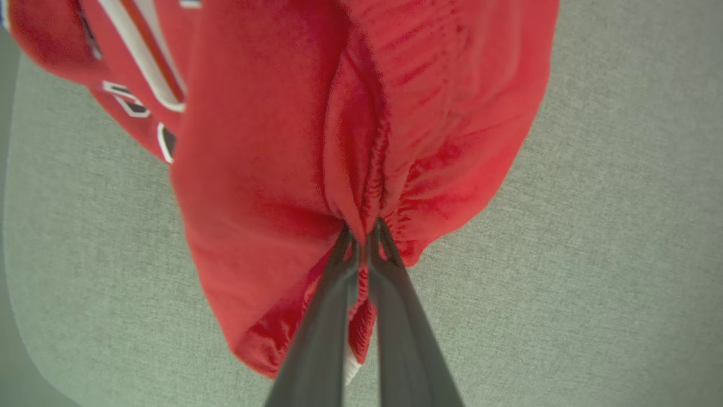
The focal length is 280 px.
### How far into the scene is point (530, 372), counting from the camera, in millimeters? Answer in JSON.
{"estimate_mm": 165}

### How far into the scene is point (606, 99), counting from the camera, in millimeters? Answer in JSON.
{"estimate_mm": 137}

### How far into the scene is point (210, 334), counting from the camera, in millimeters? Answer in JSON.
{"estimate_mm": 150}

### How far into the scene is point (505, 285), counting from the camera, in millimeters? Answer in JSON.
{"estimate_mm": 149}

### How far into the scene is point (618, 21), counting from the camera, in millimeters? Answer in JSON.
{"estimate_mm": 133}

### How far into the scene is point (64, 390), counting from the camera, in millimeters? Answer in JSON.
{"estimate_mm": 148}

